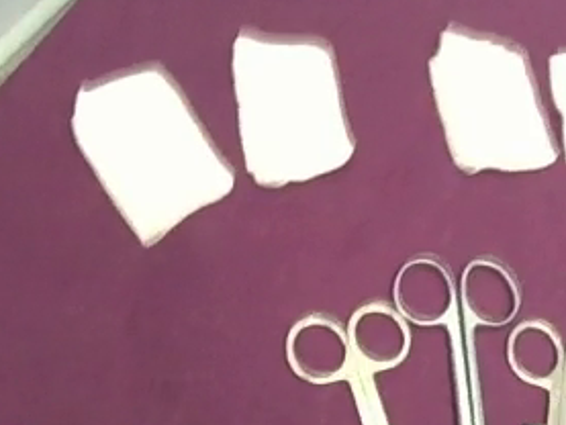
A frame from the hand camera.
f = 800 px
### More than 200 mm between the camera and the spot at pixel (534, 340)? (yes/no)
Yes

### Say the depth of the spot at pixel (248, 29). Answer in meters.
About 0.390 m

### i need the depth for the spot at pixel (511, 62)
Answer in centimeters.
About 40.1 cm

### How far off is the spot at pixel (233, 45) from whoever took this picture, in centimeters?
About 38.4 cm

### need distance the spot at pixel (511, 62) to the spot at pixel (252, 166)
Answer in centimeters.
About 14.6 cm

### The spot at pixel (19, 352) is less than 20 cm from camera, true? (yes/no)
No

